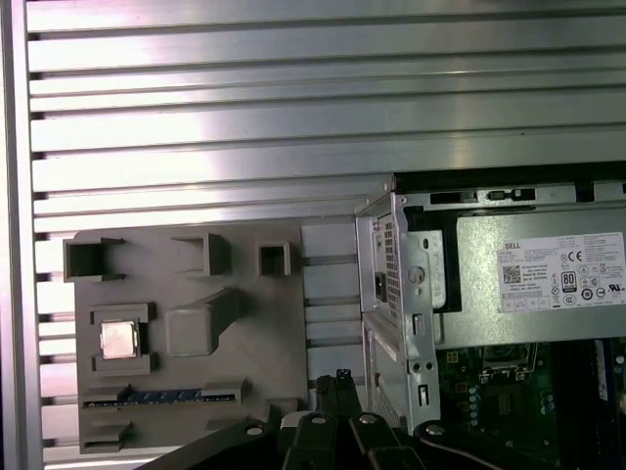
Along the camera's viewing axis, the spot at pixel 3,312 is 14.6 inches out.
The z-distance from the camera to the spot at pixel 307,23 is 15.4 inches.
The distance from the spot at pixel 109,84 to the spot at pixel 3,312 is 9.7 inches.
The camera's distance to the spot at pixel 558,41 comes out to 15.6 inches.
